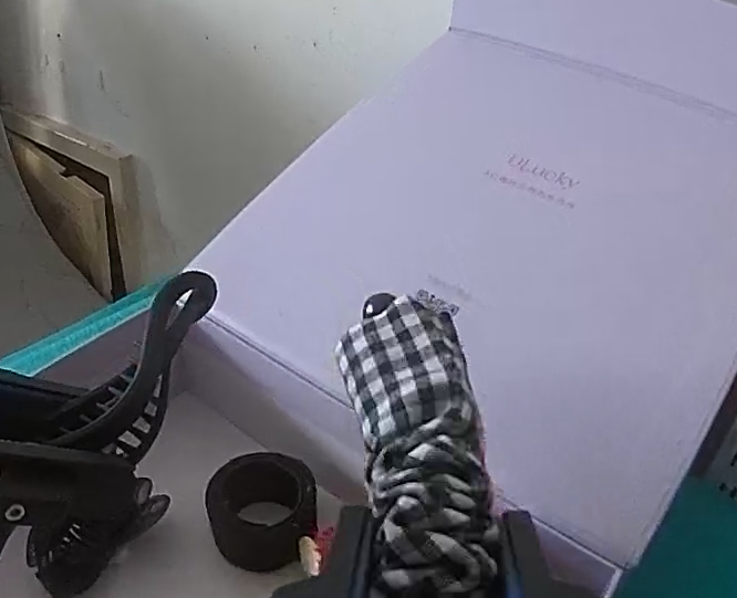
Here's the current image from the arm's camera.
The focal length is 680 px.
How far away from the viewer does the point at (641, 355) sit? -> About 0.233 metres
Distance from the point at (487, 58) to the point at (207, 339)? -> About 0.214 metres
Find the depth of the point at (377, 148). -> About 0.329 metres
Checking: how far is the point at (207, 339) from my camera right now? -> About 0.296 metres
Report the point-to-point distance between the point at (32, 37) and the point at (321, 410). -> About 0.853 metres
